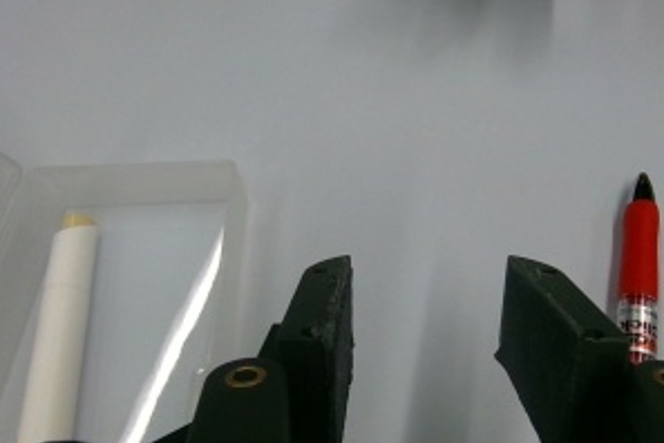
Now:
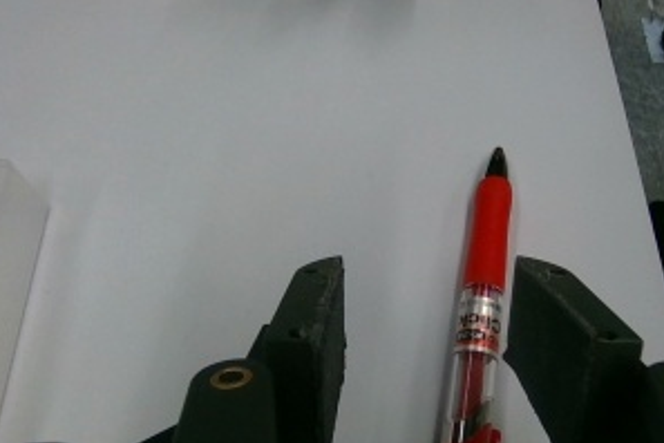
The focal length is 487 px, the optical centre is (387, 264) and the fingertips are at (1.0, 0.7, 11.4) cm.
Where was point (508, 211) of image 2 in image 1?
[656, 232]
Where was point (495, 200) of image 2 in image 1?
[645, 221]
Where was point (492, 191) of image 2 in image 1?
[642, 213]
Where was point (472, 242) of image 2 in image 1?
[624, 258]
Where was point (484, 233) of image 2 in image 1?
[636, 251]
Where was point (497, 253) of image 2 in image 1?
[651, 269]
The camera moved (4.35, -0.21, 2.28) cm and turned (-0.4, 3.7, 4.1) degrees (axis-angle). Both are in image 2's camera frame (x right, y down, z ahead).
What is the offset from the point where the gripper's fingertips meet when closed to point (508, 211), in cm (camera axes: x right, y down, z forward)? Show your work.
Match in image 1: (656, 232)
Lens distortion: small
Corrected for the turn = (656, 232) rotated by (0.4, -3.7, -4.1) degrees = (614, 212)
Shift in x = 614 - 508 = 106 px
Pixels from centre = 614 - 387 = 227 px
Depth = (focal length * move right - pixels from centre * move ahead) / shift = (487 * 4.35 - 227 * 2.28) / 106 = (2118.45 - 517.56) / 106 = 1600.89 / 106 = 15.1 cm
Right of the camera = (x - centre x) * depth / focal length = (508 - 387) * 15.1 / 487 = 3.8 cm
Down from the camera = (y - centre y) * depth / focal length = (211 - 264) * 15.1 / 487 = -1.6 cm
Offset = (right, down, depth) - fingertips = (3.8, -1.6, 15.1) - (1.0, 0.7, 11.4) = (2.8, -2.3, 3.7) cm
Would the fingertips close on that exact spot? no
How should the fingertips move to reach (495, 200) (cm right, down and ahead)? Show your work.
Match in image 1: (645, 221)
Lens distortion: small
Corrected for the turn = (645, 221) rotated by (0.4, -3.7, -4.1) degrees = (603, 202)
Shift in x = 603 - 495 = 108 px
Pixels from centre = 603 - 387 = 216 px
Depth = (focal length * move right - pixels from centre * move ahead) / shift = (487 * 4.35 - 216 * 2.28) / 108 = (2118.45 - 492.48) / 108 = 1625.97 / 108 = 15.1 cm
Right of the camera = (x - centre x) * depth / focal length = (495 - 387) * 15.1 / 487 = 3.3 cm
Down from the camera = (y - centre y) * depth / focal length = (200 - 264) * 15.1 / 487 = -2.0 cm
Offset = (right, down, depth) - fingertips = (3.3, -2.0, 15.1) - (1.0, 0.7, 11.4) = (2.3, -2.7, 3.7) cm
Would the fingertips close on that exact spot? no
